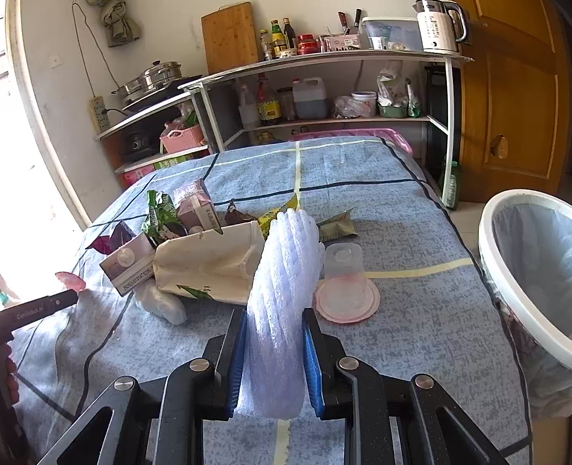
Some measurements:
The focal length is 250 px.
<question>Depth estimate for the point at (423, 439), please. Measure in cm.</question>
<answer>4.0cm</answer>
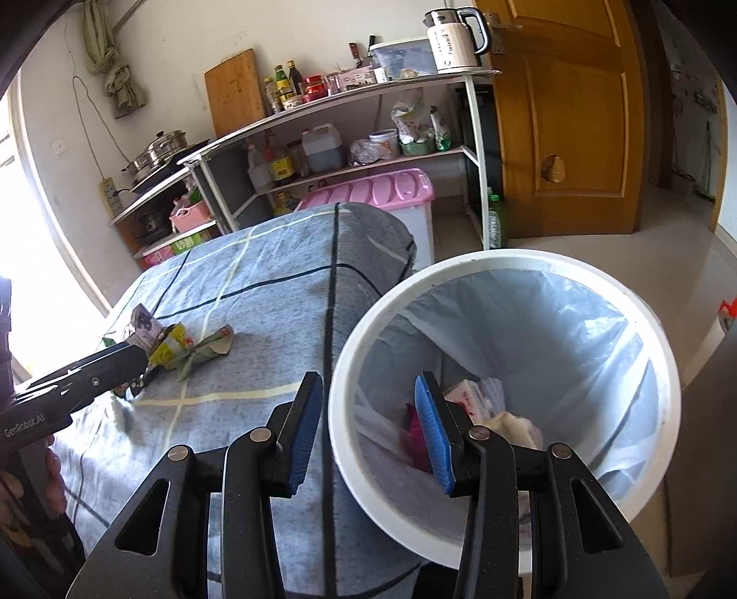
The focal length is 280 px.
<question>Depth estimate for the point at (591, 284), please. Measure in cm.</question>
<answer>17.9cm</answer>
